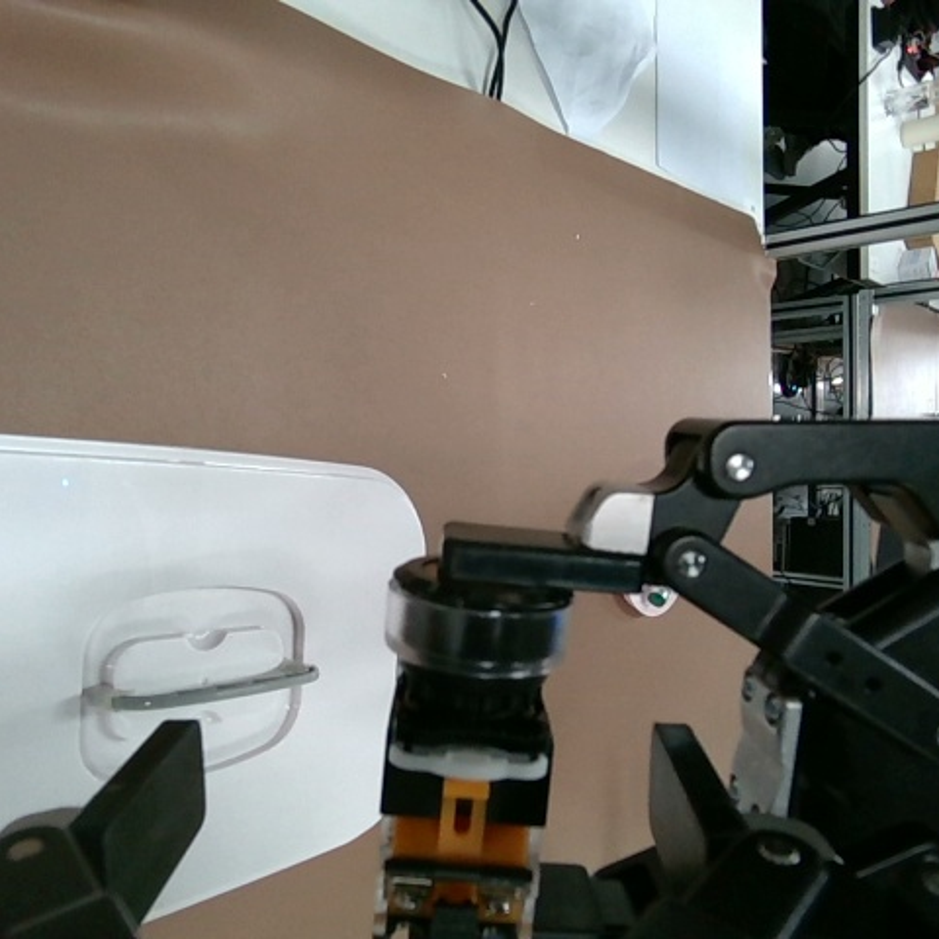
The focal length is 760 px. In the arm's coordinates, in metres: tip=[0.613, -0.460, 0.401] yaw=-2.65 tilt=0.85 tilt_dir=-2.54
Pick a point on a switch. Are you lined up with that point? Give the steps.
Switch: at (468, 765)
Spot straight below the gripper: (426, 764)
Gap right in the picture ≈ -0.006 m (measured in the arm's xy plane; from this camera angle, the point appears right of the landing spot)
Gap up in the picture ≈ 0.006 m
Picture right, in the arm's axes = (cos(yaw), sin(yaw)) = (cos(-2.65), sin(-2.65)) = (-0.882, -0.472)
Picture up, in the arm's axes = (-sin(yaw), cos(yaw)) = (0.472, -0.882)
Move = gap right * picture right + gap up * picture up = -0.006 * (-0.882, -0.472) + 0.006 * (0.472, -0.882) = (0.008, -0.002) m
Target = tip + move = (0.613, -0.460) + (0.008, -0.002) = (0.621, -0.462) m
Distance to move = sqrt(0.008^2 + (-0.002)^2) = 0.008 m
Lined up (within 0.02 m)? 0.008 < 0.02, so yes
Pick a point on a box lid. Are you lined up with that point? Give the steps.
Box lid: at (18, 585)
Spot straight below the gripper: (426, 764)
Gap right in the picture ≈ -0.003 m
Gap up in the picture ≈ 0.018 m
Picture right, in the arm's axes = (cos(yaw), sin(yaw)) = (cos(-2.65), sin(-2.65)) = (-0.882, -0.472)
Picture up, in the arm's axes = (-sin(yaw), cos(yaw)) = (0.472, -0.882)
Move = gap right * picture right + gap up * picture up = -0.003 * (-0.882, -0.472) + 0.018 * (0.472, -0.882) = (0.011, -0.014) m
Target = tip + move = (0.613, -0.460) + (0.011, -0.014) = (0.624, -0.474) m
Distance to move = sqrt(0.011^2 + (-0.014)^2) = 0.018 m
Lined up (within 0.02 m)? 0.018 < 0.02, so yes
